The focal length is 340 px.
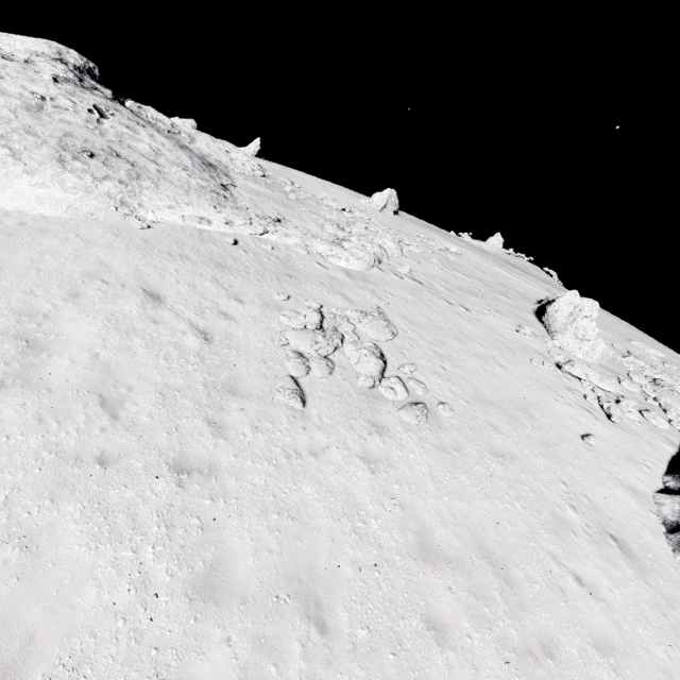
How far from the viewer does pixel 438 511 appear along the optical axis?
794 cm

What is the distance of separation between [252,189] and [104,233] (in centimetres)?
1357

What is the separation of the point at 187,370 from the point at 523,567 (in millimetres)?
9157

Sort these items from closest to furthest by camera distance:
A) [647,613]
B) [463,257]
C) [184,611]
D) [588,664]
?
[184,611]
[588,664]
[647,613]
[463,257]

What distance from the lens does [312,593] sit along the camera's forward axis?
234 inches

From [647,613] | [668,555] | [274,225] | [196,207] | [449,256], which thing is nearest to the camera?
[647,613]

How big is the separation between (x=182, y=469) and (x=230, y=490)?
1.05m

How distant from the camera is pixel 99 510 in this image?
583 cm

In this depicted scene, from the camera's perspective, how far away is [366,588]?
20.6 feet

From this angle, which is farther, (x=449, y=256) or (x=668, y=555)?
(x=449, y=256)

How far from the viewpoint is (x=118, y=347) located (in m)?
8.55

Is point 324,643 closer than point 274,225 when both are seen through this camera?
Yes

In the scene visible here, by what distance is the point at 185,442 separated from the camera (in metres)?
7.25

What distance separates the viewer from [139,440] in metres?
6.96

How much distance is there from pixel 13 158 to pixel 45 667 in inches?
583

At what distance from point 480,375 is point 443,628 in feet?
28.4

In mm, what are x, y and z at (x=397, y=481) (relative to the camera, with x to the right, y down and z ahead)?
(1398, 3426, 8211)

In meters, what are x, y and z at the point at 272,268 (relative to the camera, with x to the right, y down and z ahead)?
(-2.89, -3.08, 14.59)

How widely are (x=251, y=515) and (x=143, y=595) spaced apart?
76.3 inches

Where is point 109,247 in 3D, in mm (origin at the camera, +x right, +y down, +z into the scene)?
(-7997, -3232, 11820)

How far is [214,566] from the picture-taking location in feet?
18.9

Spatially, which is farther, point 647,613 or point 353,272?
point 353,272

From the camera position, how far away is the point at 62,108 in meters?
15.3
